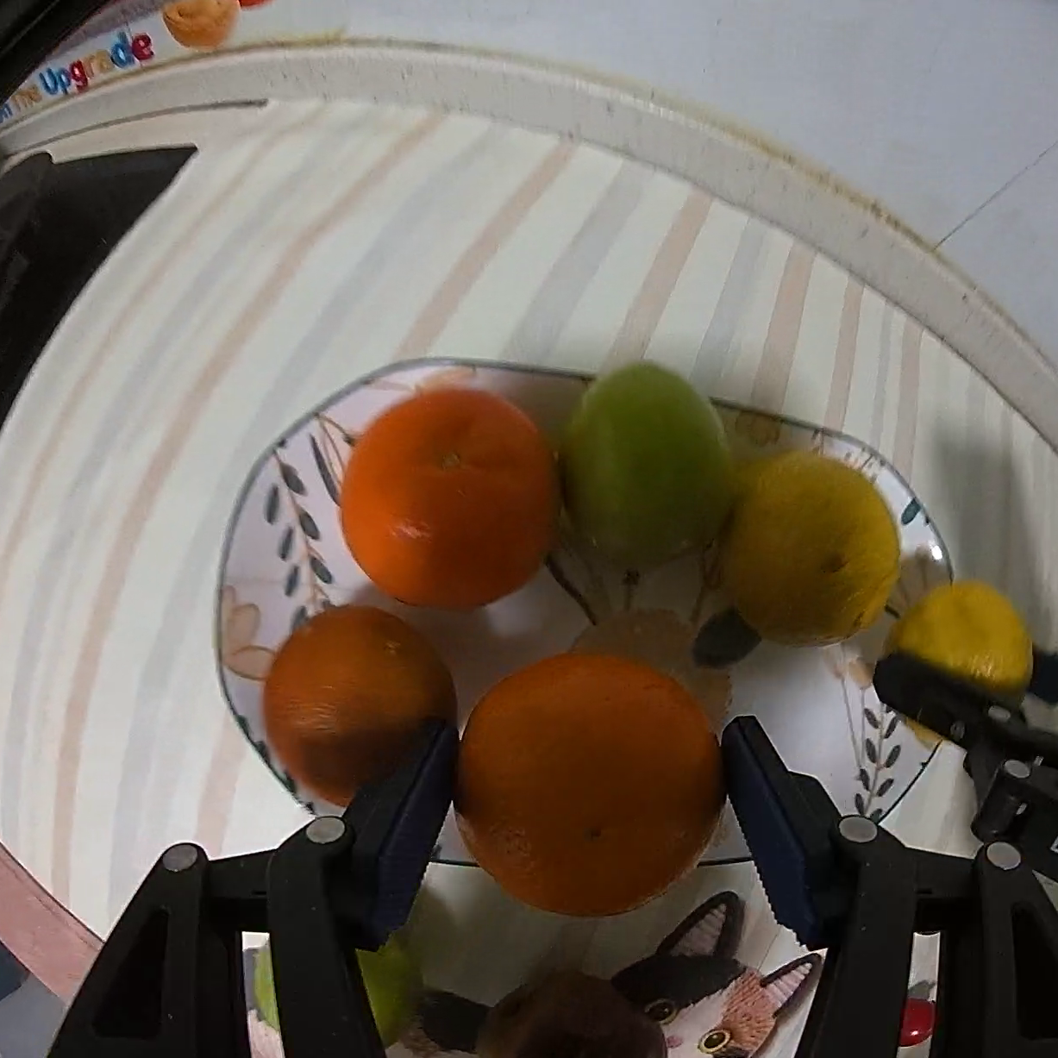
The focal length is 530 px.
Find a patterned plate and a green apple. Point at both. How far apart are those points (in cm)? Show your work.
Patterned plate: at (284, 566), depth: about 15.3 cm
Green apple: at (643, 453), depth: about 13.6 cm
Difference across the image: about 11.7 cm
Depth difference = 15.3 - 13.6 = 1.7 cm
Distance = sqrt(difference across the image^2 + depth difference^2) = sqrt(11.7^2 + 1.7^2) = 11.8 cm
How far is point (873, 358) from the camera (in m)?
0.237
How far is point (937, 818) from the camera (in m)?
0.208
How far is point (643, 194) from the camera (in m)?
0.223
